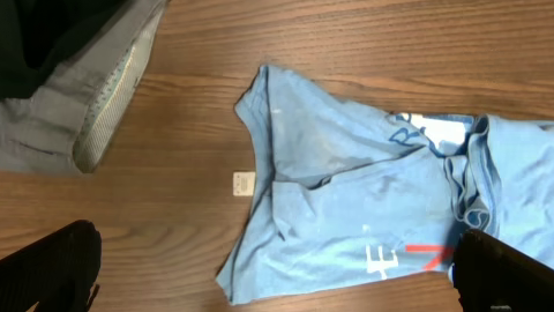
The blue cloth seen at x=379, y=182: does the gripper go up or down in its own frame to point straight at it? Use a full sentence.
In the gripper's own frame, the vertical direction toward the blue cloth seen at x=379, y=182 is down.
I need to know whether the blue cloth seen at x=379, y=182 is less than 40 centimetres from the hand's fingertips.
yes
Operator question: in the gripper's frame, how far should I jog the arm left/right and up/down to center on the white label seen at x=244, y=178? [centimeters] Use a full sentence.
The sideways and vertical offset from the gripper's axis to the white label seen at x=244, y=178 is 3.8 centimetres left and 17.3 centimetres down.
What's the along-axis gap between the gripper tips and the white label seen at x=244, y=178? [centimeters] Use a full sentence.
Only counting the approach direction, the white label seen at x=244, y=178 is forward of the fingertip plane by 26.0 centimetres.
